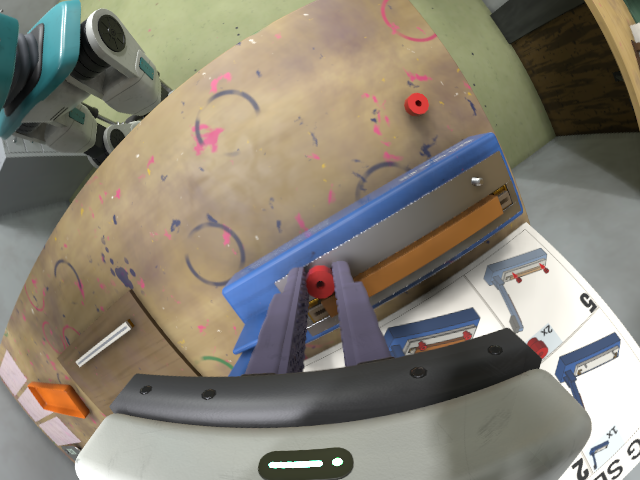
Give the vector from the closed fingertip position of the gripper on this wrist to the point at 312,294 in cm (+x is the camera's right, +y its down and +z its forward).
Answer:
(-0.6, 1.0, -0.9)

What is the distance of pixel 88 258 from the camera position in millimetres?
287

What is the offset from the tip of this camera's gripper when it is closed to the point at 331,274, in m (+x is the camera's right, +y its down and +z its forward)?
(0.008, -0.005, -0.011)

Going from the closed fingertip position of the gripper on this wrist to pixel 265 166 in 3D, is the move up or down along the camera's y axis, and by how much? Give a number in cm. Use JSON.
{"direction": "up", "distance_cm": 10.2}

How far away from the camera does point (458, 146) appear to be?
0.232m

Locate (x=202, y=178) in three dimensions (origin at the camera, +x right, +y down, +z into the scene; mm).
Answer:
(-123, -64, 267)

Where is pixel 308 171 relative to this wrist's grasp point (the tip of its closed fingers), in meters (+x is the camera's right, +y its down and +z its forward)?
(-0.012, -0.097, 0.060)

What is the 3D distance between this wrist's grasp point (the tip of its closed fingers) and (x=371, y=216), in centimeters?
6.8

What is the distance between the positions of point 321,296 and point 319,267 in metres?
0.021

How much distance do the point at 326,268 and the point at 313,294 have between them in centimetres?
2.1

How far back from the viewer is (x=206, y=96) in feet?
0.808

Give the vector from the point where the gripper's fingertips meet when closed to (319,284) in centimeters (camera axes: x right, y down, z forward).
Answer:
(-0.1, 0.4, -0.1)

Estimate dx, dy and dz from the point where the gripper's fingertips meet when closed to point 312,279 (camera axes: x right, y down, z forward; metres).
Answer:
(-0.006, -0.001, -0.012)

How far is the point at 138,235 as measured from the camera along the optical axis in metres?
0.280

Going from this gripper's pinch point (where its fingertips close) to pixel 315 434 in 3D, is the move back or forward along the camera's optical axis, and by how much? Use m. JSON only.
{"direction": "back", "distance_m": 0.156}

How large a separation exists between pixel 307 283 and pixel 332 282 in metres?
0.018

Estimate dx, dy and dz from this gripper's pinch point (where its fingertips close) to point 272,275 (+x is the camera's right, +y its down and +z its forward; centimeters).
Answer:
(-4.2, 0.2, 3.2)

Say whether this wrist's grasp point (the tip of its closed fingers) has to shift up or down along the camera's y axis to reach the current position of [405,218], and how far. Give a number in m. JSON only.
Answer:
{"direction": "up", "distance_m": 0.046}

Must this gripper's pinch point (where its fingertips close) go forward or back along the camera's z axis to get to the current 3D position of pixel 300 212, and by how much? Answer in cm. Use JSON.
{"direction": "forward", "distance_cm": 7.0}

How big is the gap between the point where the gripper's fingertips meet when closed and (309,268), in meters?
0.016
